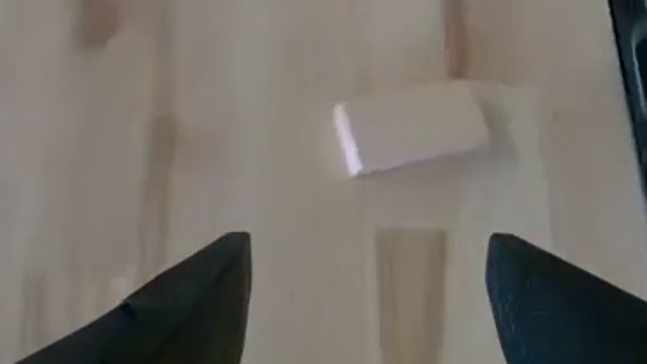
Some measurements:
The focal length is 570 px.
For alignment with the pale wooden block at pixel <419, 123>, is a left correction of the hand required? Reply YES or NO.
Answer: NO
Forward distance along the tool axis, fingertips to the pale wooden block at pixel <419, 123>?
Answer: roughly 146 mm
